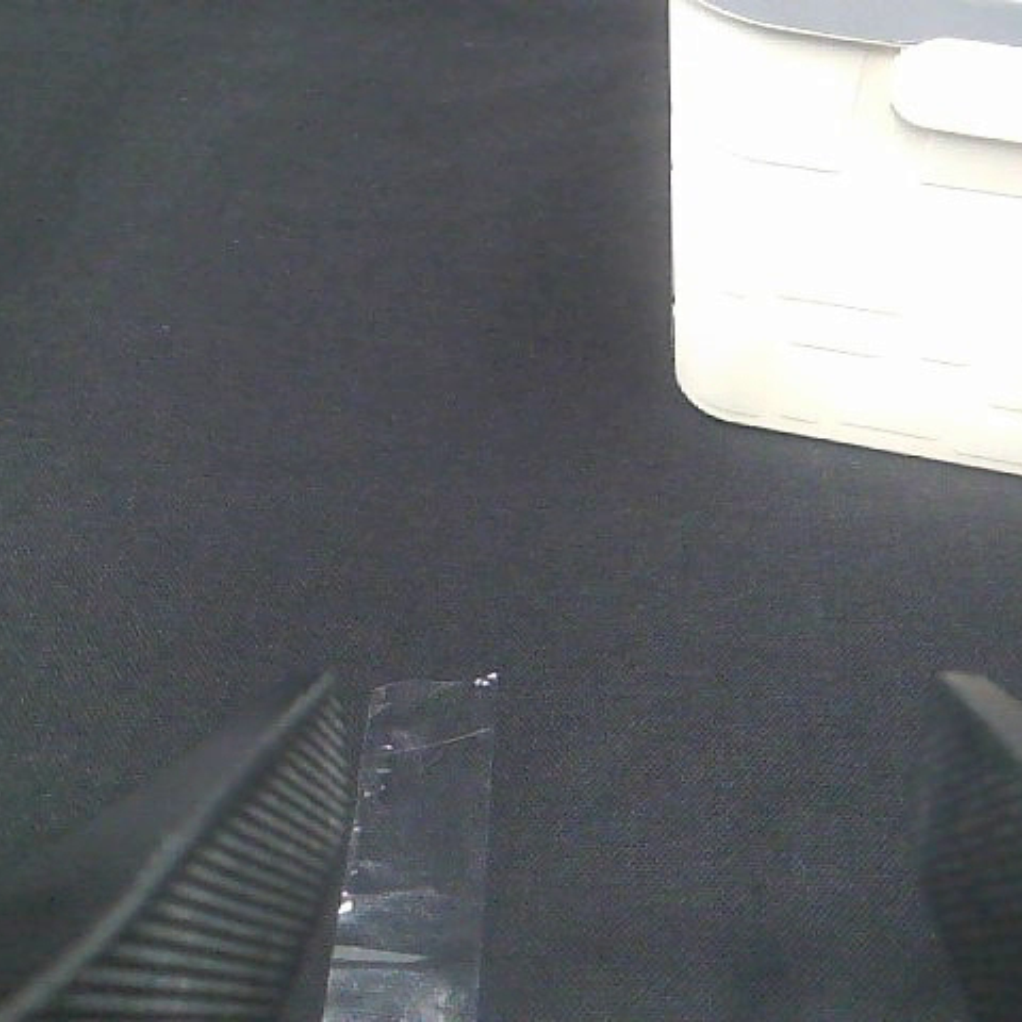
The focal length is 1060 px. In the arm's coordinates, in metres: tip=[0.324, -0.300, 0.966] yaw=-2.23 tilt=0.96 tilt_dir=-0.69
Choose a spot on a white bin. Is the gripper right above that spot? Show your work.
White bin: at (952, 279)
Spot straight below the gripper: below the image
Gap right in the image ≈ 0.118 m
Gap up in the image ≈ 0.210 m
Image right, in the arm's axes = (cos(yaw), sin(yaw)) = (cos(-2.23), sin(-2.23)) = (-0.612, -0.790)
Image up, in the arm's axes = (-sin(yaw), cos(yaw)) = (0.790, -0.612)
Move = gap right × image right + gap up × image up = 0.118 × (-0.612, -0.790) + 0.210 × (0.790, -0.612) = (0.094, -0.222) m
New position = tip + move = (0.324, -0.300) + (0.094, -0.222) = (0.418, -0.522) m
Distance to move = √(0.094² + (-0.222)²) = 0.241 m
Lined up (within 0.02 m)? 0.241 ≥ 0.02, so no
